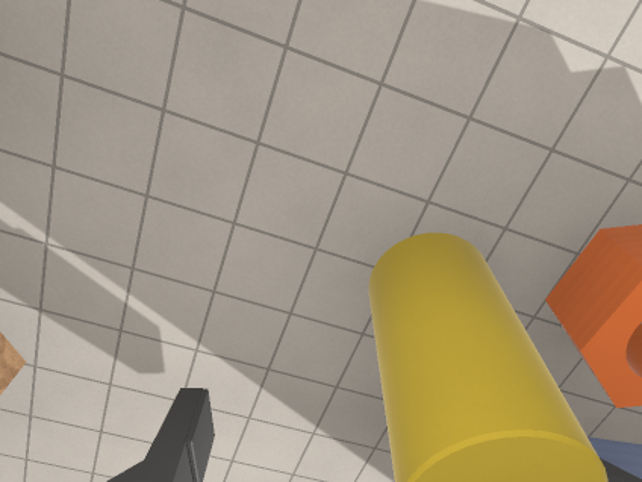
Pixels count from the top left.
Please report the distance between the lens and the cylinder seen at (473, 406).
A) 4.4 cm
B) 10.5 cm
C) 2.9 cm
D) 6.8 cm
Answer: D
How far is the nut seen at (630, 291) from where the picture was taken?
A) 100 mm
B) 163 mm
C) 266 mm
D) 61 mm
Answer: A
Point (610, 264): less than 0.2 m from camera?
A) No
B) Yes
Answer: B
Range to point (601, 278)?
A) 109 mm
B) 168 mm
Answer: A
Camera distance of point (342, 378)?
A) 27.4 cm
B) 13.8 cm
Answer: B
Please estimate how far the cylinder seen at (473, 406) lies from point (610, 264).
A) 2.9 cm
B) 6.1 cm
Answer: B
